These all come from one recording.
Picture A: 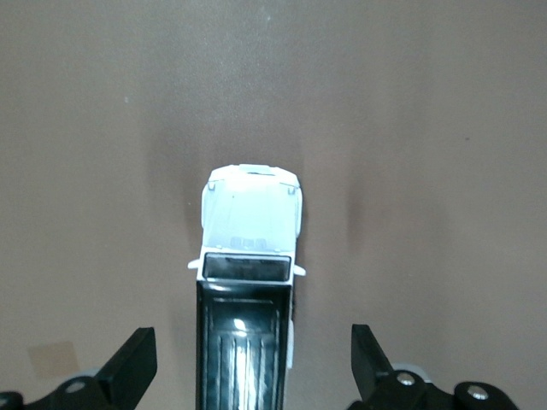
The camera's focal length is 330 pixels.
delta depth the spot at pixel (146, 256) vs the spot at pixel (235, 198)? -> It's 4.0 cm deeper.
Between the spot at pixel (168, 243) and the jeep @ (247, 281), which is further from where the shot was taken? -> Looks like the spot at pixel (168, 243).
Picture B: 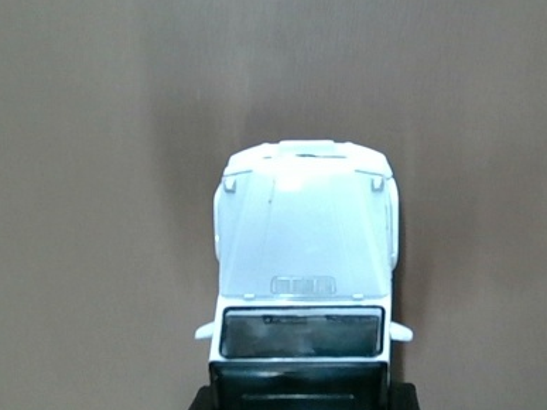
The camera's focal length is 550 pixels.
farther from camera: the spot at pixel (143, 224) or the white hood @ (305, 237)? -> Probably the spot at pixel (143, 224).
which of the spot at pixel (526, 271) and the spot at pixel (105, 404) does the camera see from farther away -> Probably the spot at pixel (105, 404).
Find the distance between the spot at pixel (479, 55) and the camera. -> It's roughly 16.2 cm from the lens.
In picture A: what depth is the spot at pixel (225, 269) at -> Maybe 14.7 cm.
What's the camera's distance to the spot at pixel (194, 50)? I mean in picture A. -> 18.4 cm.
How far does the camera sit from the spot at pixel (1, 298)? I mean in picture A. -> Looks like 20.6 cm.
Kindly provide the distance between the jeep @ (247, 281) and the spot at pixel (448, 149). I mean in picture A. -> Roughly 13.9 cm.
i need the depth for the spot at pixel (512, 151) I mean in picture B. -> Around 16.4 cm.
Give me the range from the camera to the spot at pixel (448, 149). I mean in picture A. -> The camera is 19.1 cm from the spot at pixel (448, 149).
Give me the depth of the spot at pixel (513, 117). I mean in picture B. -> 16.3 cm, roughly.
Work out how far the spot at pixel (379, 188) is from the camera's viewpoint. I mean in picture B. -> The depth is 13.9 cm.
